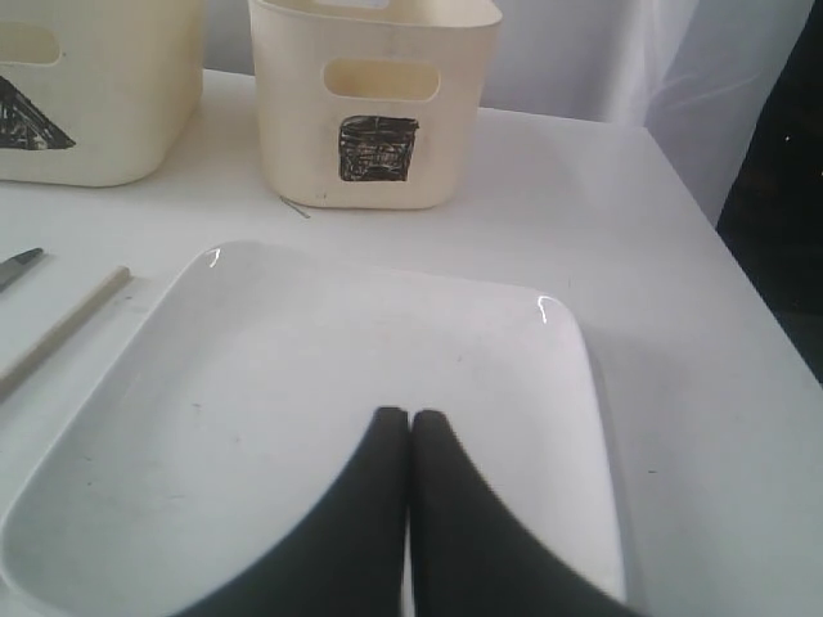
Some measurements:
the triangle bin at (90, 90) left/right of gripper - Left
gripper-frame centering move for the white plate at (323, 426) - 4 cm to the left, 11 cm down
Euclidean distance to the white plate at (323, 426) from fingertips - 21 cm
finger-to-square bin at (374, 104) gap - 35 cm
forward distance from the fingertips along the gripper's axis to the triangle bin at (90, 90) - 34 cm
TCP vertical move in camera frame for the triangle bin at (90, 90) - Up
